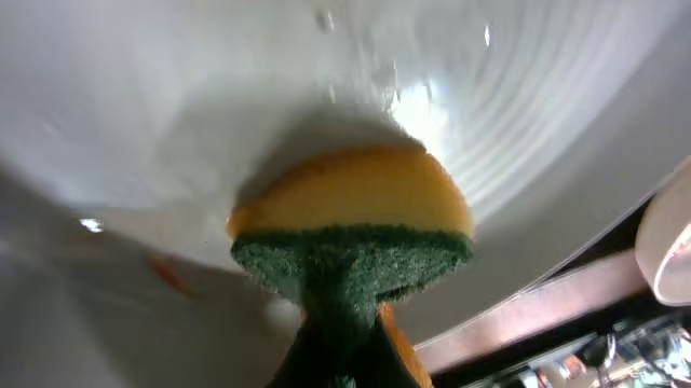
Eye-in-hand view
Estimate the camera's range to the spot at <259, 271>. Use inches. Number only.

3.3

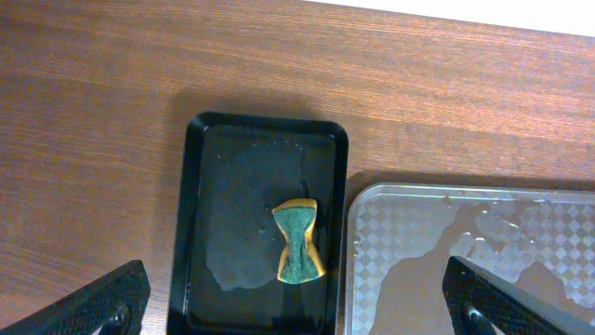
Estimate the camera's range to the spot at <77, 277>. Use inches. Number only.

14.8

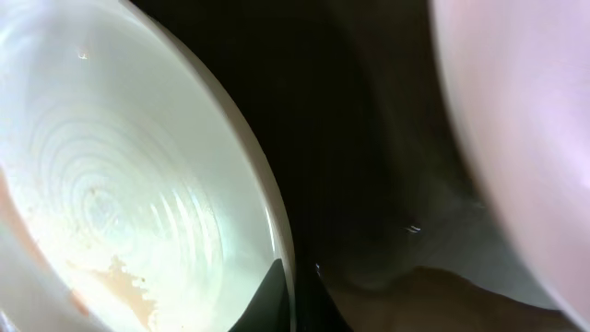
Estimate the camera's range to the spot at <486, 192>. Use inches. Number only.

3.0

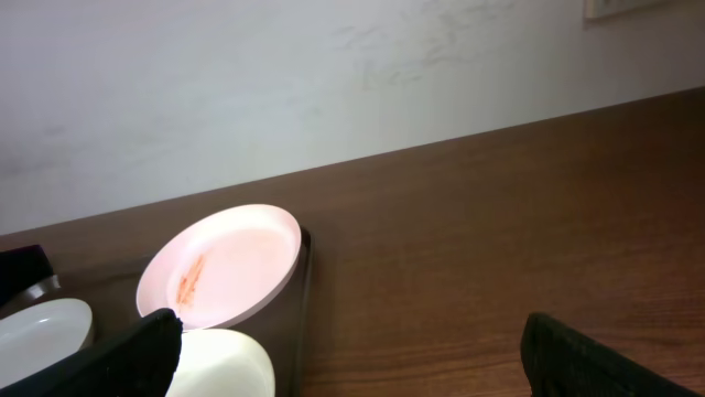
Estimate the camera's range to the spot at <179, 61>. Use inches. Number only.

21.8

